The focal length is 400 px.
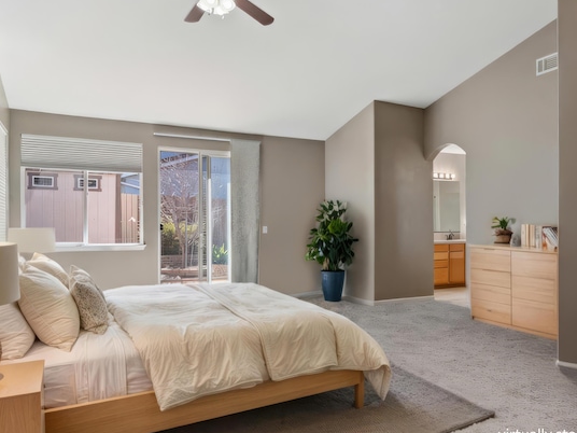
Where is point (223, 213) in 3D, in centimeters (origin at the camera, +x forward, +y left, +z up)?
(610, 97, 4)

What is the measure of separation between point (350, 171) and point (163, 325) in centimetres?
429

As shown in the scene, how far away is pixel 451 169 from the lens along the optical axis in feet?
25.1

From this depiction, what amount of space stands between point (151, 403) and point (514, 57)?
5148mm

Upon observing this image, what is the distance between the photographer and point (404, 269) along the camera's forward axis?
18.9 feet

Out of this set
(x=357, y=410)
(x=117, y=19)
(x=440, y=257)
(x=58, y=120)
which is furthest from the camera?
(x=440, y=257)

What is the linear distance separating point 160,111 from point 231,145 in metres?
1.15

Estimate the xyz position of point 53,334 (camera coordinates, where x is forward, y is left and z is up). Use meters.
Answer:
(2.14, 1.21, -0.61)

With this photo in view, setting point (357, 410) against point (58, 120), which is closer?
point (357, 410)

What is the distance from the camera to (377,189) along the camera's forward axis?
219 inches

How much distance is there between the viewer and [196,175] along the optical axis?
19.7ft

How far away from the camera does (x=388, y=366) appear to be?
98.7 inches

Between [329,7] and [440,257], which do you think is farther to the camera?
[440,257]

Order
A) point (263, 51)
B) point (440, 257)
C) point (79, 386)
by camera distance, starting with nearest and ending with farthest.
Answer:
point (79, 386) → point (263, 51) → point (440, 257)

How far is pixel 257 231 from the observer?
6.09 m

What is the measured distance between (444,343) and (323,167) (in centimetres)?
359

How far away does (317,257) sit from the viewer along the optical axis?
5.99 meters

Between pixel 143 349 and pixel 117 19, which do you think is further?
pixel 117 19

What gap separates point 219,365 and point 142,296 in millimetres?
1345

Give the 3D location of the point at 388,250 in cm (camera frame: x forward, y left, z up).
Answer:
(564, -142, -48)

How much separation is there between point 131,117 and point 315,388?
437 centimetres

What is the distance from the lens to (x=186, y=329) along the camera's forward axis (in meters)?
2.26

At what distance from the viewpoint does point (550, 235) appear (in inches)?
159
